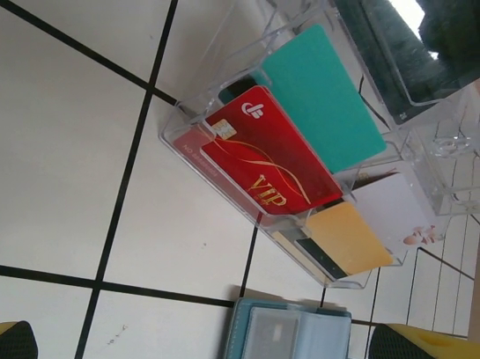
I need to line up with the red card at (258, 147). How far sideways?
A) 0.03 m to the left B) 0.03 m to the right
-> B
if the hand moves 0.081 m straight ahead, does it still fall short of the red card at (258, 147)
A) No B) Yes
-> B
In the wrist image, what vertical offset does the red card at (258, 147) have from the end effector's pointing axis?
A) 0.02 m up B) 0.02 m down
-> A
